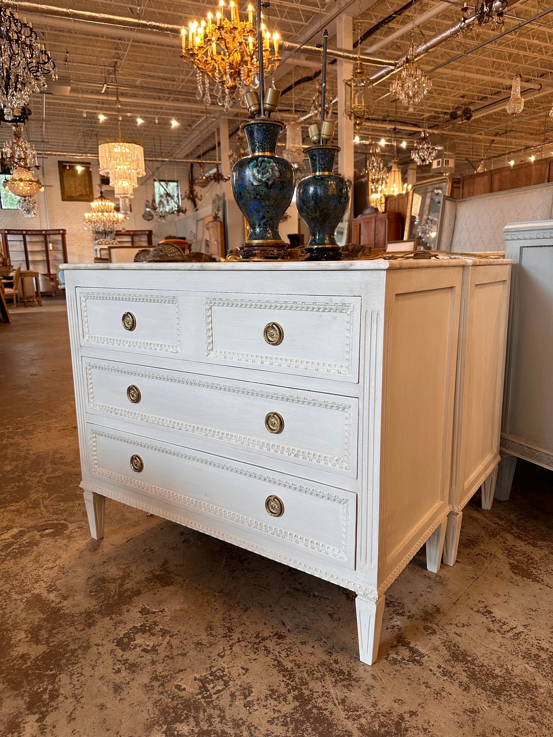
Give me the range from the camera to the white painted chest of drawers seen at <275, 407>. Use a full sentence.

The camera depth at the white painted chest of drawers seen at <275, 407> is 6.1 ft.

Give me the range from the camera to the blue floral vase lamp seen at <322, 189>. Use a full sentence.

The camera depth at the blue floral vase lamp seen at <322, 189> is 6.5 ft.

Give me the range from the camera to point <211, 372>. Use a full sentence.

The camera depth at point <211, 372> is 6.5 ft.

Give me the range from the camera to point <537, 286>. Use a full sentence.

The camera depth at point <537, 286> is 8.2 ft.

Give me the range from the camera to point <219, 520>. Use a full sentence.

The camera depth at point <219, 520> is 6.8 ft.

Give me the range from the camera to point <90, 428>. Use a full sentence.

The camera depth at point <90, 428> is 8.0 ft.

